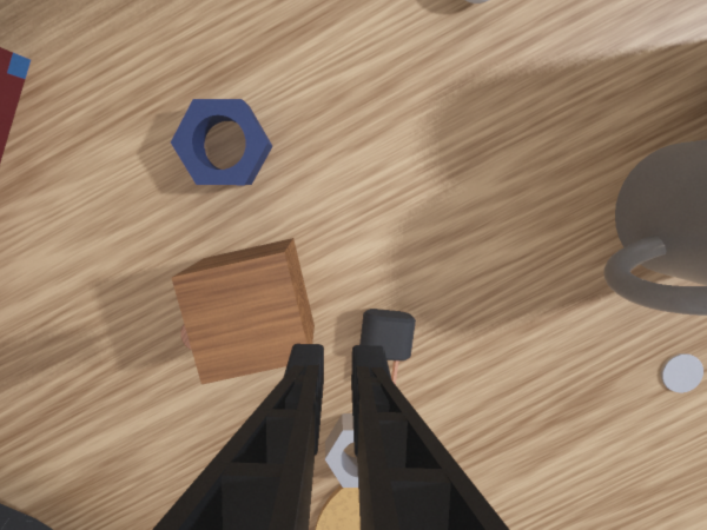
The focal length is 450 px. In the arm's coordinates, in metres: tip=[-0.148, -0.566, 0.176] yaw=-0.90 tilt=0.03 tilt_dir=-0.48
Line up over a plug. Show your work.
Plug: at (389, 333)
Going straight down, the gripper lands at: (333, 280)
Error right in the image ≈ 0.027 m
Error up in the image ≈ -0.022 m
Image right, in the arm's axes = (cos(yaw), sin(yaw)) = (cos(-0.90), sin(-0.90)) = (0.622, -0.783)
Image up, in the arm's axes = (-sin(yaw), cos(yaw)) = (0.783, 0.622)
Move = error right × image right + error up × image up = 0.027 × (0.622, -0.783) + (-0.022) × (0.783, 0.622) = (0.000, -0.035) m
New position = tip + move = (-0.148, -0.566) + (0.000, -0.035) = (-0.148, -0.601) m
Length of the move = √(0.000² + (-0.035)²) = 0.035 m
Lined up before the move (within 0.02 m)? 0.035 ≥ 0.02, so no
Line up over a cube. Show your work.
Cube: at (244, 310)
Going straight down, the gripper lands at: (333, 280)
Error right in the image ≈ -0.037 m
Error up in the image ≈ -0.002 m
Image right, in the arm's axes = (cos(yaw), sin(yaw)) = (cos(-0.90), sin(-0.90)) = (0.622, -0.783)
Image up, in the arm's axes = (-sin(yaw), cos(yaw)) = (0.783, 0.622)
Move = error right × image right + error up × image up = -0.037 × (0.622, -0.783) + (-0.002) × (0.783, 0.622) = (-0.025, 0.028) m
New position = tip + move = (-0.148, -0.566) + (-0.025, 0.028) = (-0.173, -0.538) m
Length of the move = √((-0.025)² + 0.028²) = 0.038 m
Lined up before the move (within 0.02 m)? 0.038 ≥ 0.02, so no
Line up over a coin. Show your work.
Coin: at (681, 372)
Going straight down, the gripper lands at: (333, 280)
Error right in the image ≈ 0.188 m
Error up in the image ≈ -0.047 m
Image right, in the arm's axes = (cos(yaw), sin(yaw)) = (cos(-0.90), sin(-0.90)) = (0.622, -0.783)
Image up, in the arm's axes = (-sin(yaw), cos(yaw)) = (0.783, 0.622)
Move = error right × image right + error up × image up = 0.188 × (0.622, -0.783) + (-0.047) × (0.783, 0.622) = (0.080, -0.176) m
New position = tip + move = (-0.148, -0.566) + (0.080, -0.176) = (-0.068, -0.742) m
Length of the move = √(0.080² + (-0.176)²) = 0.193 m
Lined up before the move (within 0.02 m)? 0.193 ≥ 0.02, so no
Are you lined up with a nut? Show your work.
Nut: at (199, 130)
Going straight down, the gripper lands at: (333, 280)
Error right in the image ≈ -0.065 m
Error up in the image ≈ 0.074 m
Image right, in the arm's axes = (cos(yaw), sin(yaw)) = (cos(-0.90), sin(-0.90)) = (0.622, -0.783)
Image up, in the arm's axes = (-sin(yaw), cos(yaw)) = (0.783, 0.622)
Move = error right × image right + error up × image up = -0.065 × (0.622, -0.783) + 0.074 × (0.783, 0.622) = (0.018, 0.097) m
New position = tip + move = (-0.148, -0.566) + (0.018, 0.097) = (-0.130, -0.469) m
Length of the move = √(0.018² + 0.097²) = 0.099 m
Lined up (within 0.02 m)? 0.099 ≥ 0.02, so no
